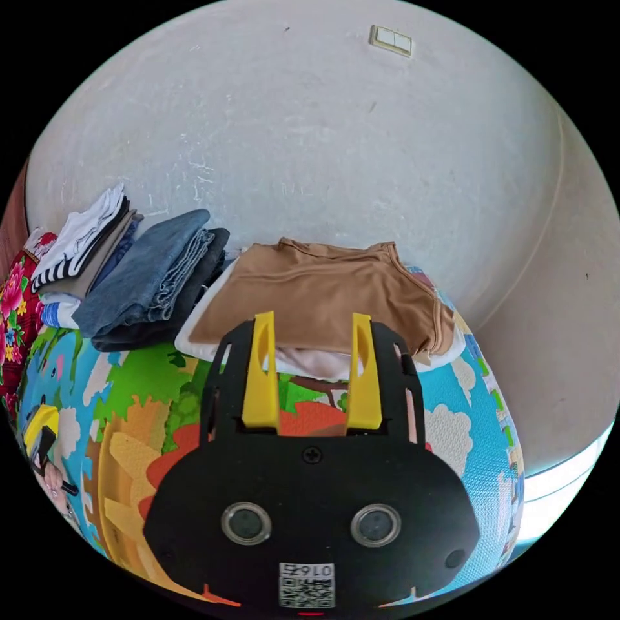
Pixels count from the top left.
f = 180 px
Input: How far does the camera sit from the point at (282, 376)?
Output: I'd estimate 27 cm.
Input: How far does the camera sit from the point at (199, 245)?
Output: I'd estimate 33 cm.
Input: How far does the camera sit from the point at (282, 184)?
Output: I'd estimate 39 cm.
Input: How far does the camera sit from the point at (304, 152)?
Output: I'd estimate 33 cm.
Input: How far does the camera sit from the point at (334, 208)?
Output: I'd estimate 44 cm.
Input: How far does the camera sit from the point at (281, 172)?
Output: I'd estimate 37 cm.
